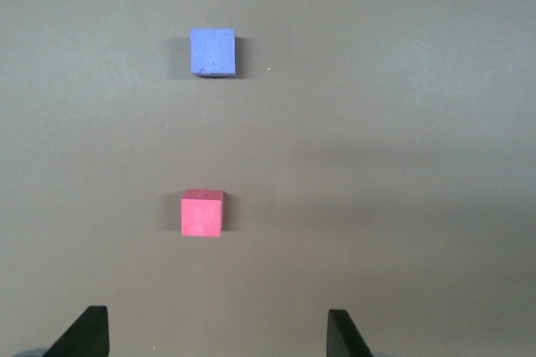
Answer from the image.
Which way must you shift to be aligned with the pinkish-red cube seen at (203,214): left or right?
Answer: Confirmed: left.
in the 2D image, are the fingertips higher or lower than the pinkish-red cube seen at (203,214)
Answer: The fingertips are lower in the 2D image.
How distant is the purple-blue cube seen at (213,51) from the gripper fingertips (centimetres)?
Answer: Approximately 43.1 centimetres.
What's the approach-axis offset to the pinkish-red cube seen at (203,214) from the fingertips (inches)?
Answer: About 15.7 inches.
